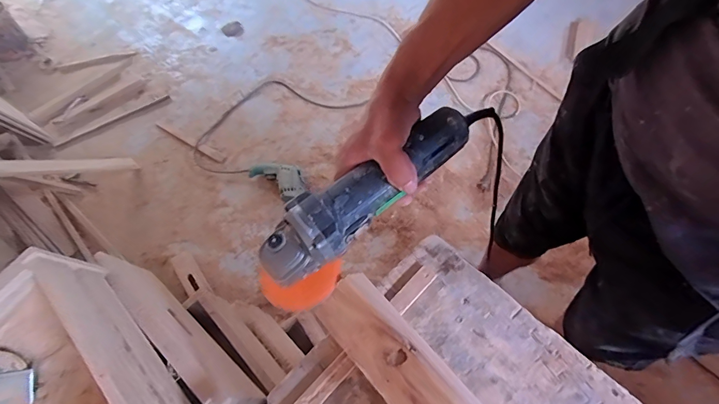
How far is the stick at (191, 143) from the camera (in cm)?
153.7
